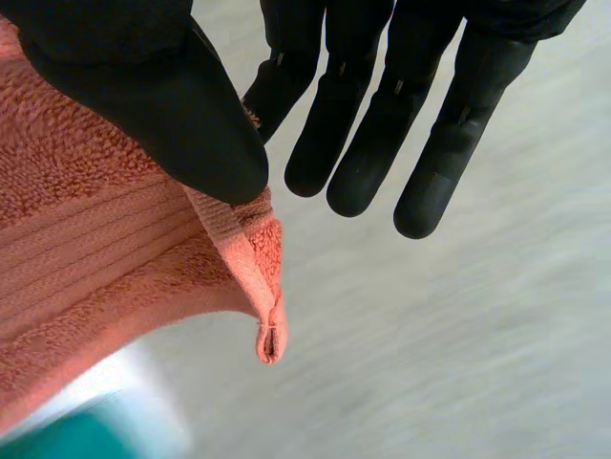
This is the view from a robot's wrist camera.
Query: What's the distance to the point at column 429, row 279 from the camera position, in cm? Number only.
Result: 56.9
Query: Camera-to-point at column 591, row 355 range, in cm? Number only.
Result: 58.8
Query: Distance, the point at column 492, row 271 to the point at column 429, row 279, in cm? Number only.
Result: 9.8
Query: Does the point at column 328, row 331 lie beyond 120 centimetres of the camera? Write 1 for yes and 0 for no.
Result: 0
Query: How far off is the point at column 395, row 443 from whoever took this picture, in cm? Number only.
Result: 59.2
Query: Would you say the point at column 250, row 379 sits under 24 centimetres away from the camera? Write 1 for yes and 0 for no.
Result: 0
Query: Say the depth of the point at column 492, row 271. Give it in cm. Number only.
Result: 57.1
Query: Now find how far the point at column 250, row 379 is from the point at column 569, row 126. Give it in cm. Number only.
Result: 61.1
